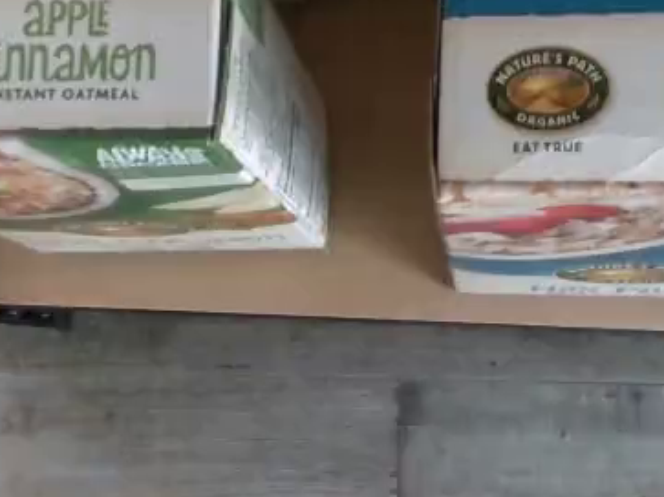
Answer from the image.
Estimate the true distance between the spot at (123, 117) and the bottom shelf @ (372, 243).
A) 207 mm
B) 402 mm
A
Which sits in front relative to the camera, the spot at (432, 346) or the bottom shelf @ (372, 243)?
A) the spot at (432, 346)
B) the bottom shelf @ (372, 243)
B
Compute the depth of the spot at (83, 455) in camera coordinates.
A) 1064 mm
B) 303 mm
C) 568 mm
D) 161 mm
C
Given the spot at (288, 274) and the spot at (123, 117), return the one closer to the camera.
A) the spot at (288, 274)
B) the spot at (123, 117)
B
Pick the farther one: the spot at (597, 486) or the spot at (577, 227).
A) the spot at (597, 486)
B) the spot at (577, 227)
A
